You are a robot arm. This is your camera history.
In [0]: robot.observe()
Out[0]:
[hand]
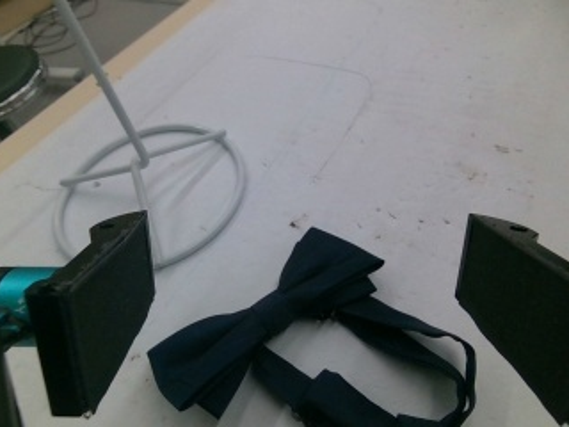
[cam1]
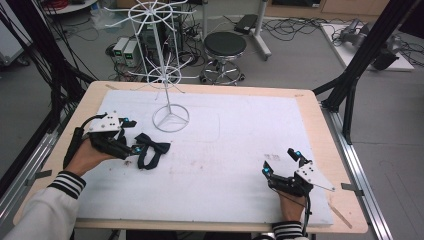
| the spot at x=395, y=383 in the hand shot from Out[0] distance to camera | 175 mm |
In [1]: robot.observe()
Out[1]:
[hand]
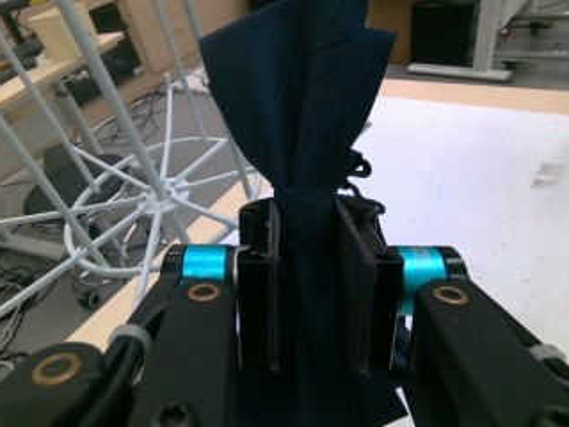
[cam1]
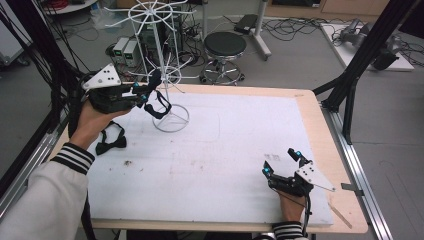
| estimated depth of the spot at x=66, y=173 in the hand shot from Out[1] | 1127 mm |
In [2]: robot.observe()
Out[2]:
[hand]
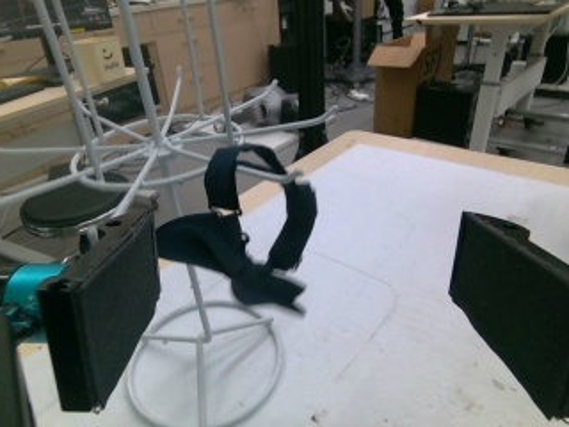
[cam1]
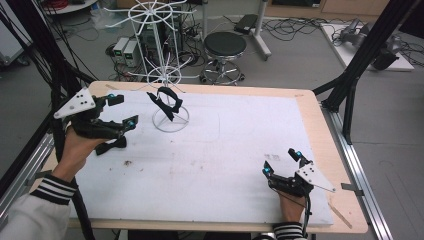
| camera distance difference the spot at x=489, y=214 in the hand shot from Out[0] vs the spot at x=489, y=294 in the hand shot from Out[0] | 136 mm |
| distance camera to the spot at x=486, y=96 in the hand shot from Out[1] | 616 mm |
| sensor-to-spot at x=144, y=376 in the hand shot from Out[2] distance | 328 mm |
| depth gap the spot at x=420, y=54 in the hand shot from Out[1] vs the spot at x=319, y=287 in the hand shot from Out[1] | 2028 mm |
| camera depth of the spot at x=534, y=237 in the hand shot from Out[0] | 89 mm |
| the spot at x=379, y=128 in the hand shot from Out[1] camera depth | 585 mm |
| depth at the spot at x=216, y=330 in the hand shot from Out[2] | 333 mm |
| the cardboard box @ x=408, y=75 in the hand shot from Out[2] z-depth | 2135 mm |
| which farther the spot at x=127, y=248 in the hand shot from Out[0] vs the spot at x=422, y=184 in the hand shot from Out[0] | the spot at x=422, y=184 in the hand shot from Out[0] |
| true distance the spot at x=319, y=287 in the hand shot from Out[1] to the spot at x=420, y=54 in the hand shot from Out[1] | 2328 mm |
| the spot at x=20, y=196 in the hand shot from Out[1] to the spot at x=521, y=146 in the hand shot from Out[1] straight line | 2197 mm |
